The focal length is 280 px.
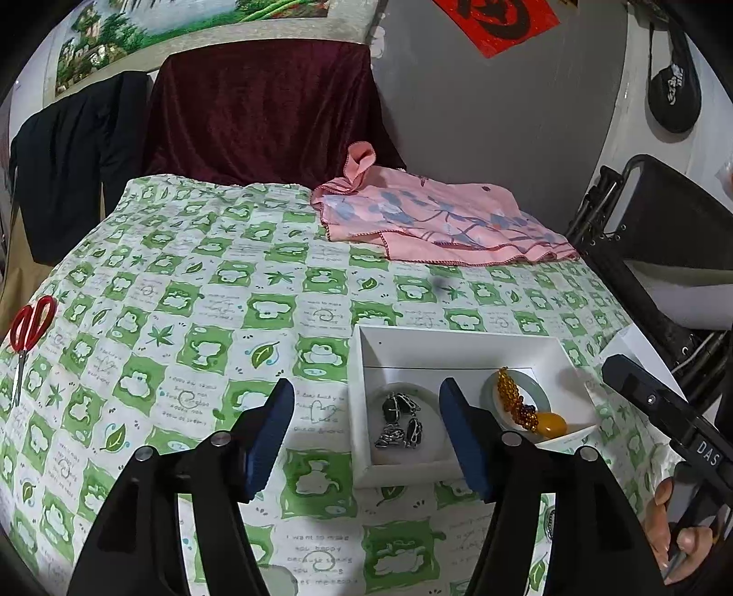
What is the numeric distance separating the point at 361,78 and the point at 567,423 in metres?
0.534

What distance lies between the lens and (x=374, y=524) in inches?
5.04

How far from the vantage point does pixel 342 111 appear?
1.250ft

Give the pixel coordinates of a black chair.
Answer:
(660,239)

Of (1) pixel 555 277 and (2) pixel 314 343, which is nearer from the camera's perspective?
(2) pixel 314 343

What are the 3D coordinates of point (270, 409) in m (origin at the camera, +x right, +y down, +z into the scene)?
(-0.034, 0.034, 0.090)

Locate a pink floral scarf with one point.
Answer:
(435, 225)

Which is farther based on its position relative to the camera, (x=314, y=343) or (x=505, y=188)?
(x=505, y=188)

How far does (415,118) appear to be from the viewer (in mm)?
565

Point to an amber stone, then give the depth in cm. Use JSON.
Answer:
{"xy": [551, 423], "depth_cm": 17.2}

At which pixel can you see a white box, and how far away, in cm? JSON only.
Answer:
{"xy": [454, 338], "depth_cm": 19.6}

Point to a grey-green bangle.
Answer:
[540,394]

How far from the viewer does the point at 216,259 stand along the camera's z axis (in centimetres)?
27.3

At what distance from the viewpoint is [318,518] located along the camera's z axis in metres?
0.125

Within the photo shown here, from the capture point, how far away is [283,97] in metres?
0.356

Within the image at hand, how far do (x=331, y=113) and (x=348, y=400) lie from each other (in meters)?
0.438

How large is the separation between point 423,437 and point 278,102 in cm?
51.2

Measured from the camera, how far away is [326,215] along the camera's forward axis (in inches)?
14.01

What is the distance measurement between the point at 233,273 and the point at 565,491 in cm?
29.5

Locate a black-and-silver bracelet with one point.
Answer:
[403,420]

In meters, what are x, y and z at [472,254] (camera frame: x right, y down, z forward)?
(0.143, -0.080, 0.366)

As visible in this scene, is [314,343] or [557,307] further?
[557,307]

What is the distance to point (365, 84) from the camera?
0.354 metres
